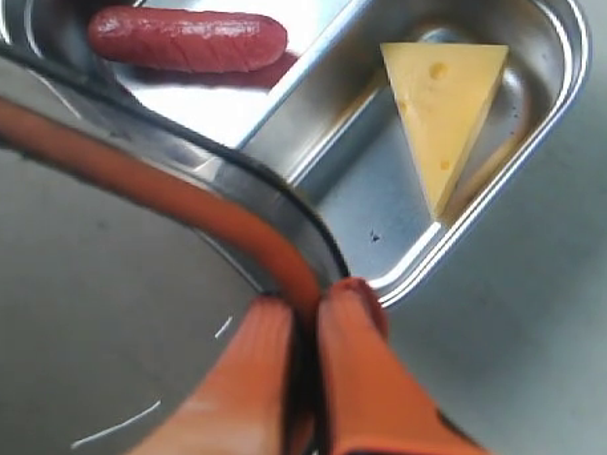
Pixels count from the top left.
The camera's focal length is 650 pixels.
Q: The cheese or the sausage, which one's closer?
A: Pretty sure it's the cheese.
Q: Exceeds 4 cm in width: the sausage?
A: No
Q: What does the sausage measure lengthwise? [cm]
A: Estimated 9.4 cm.
